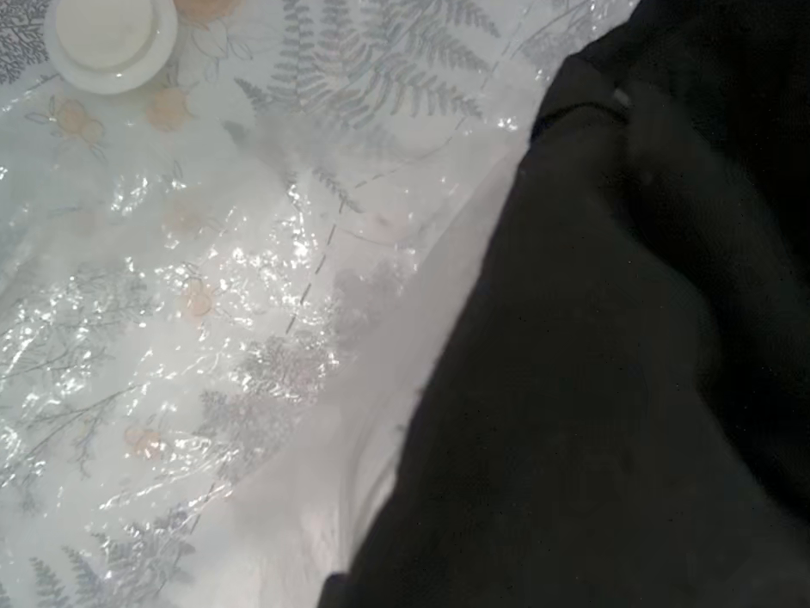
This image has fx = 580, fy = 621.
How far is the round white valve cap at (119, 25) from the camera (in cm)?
24.1
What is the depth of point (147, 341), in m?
0.249
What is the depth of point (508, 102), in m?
0.274
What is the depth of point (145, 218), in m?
0.249
